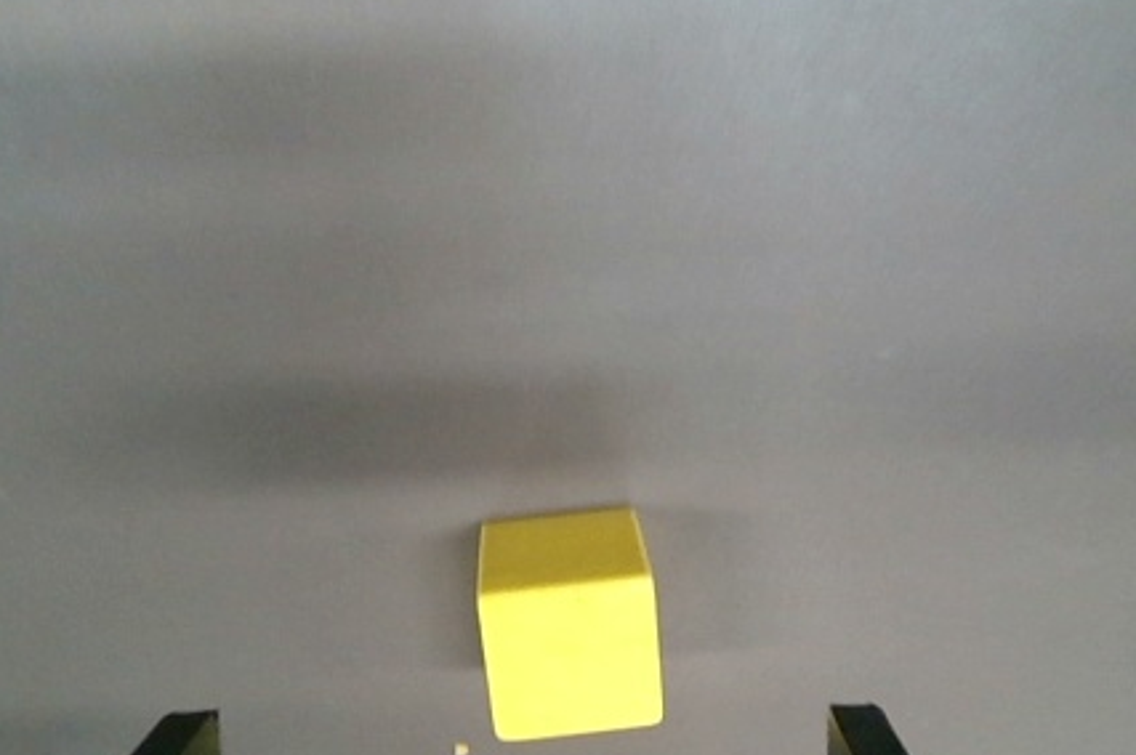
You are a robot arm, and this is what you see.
Query: What depth does the camera see the small bright yellow block at?
a) 611mm
b) 1287mm
c) 290mm
d) 2710mm
Result: c) 290mm
Query: Set the gripper width for the small bright yellow block: how wide is it?
a) 75mm
b) 49mm
Result: b) 49mm
